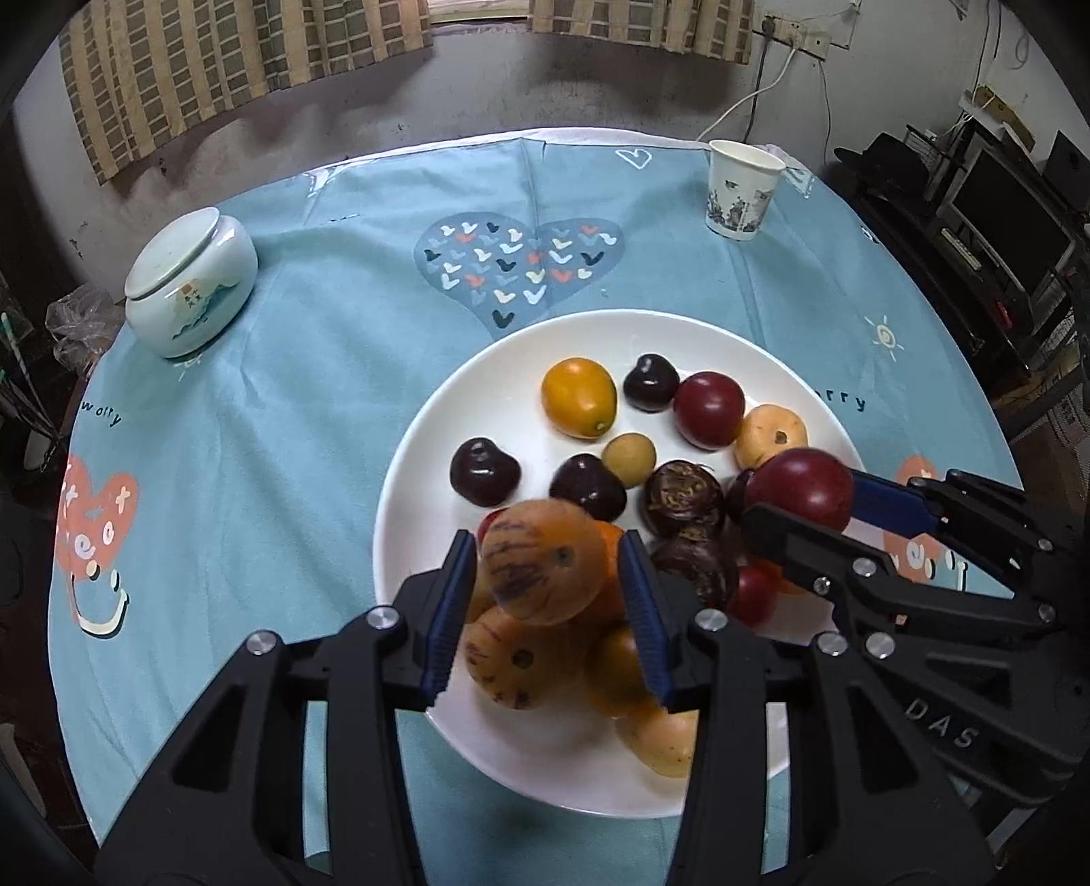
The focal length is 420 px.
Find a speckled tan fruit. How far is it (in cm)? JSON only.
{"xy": [543, 552], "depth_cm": 10.8}
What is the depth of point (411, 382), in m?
0.24
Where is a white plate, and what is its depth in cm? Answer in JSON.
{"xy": [562, 755], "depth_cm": 13.8}
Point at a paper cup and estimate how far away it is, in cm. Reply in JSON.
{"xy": [743, 176], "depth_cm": 27.5}
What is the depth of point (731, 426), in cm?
19.8
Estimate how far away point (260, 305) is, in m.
0.28
